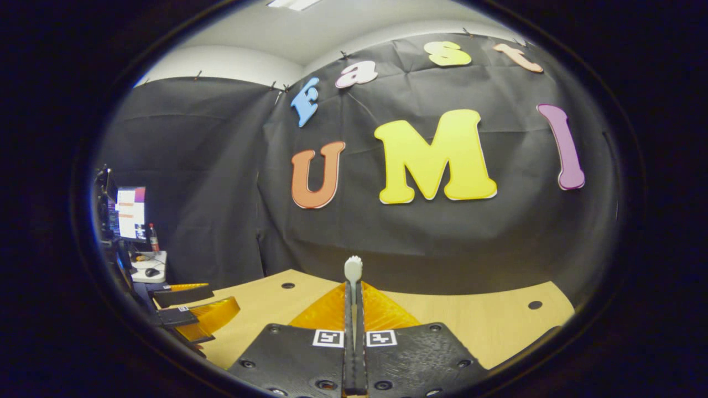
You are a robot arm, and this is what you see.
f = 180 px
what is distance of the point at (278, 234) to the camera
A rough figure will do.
0.88 meters.
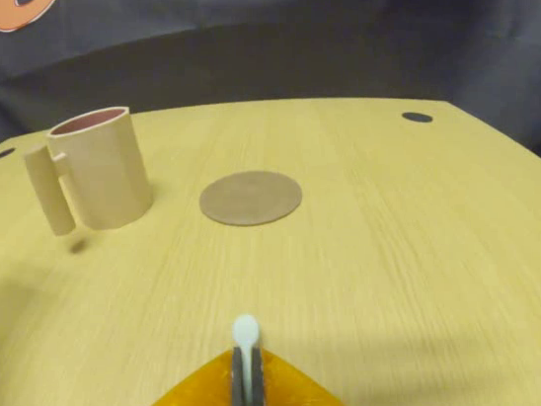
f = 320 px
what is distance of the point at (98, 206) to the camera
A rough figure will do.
0.24 meters.
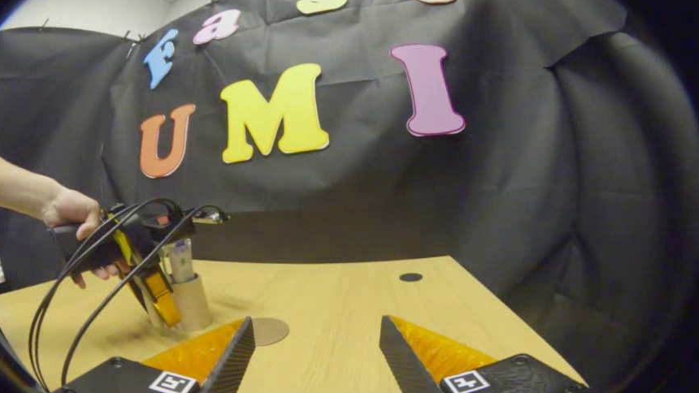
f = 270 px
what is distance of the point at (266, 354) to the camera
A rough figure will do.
0.27 meters.
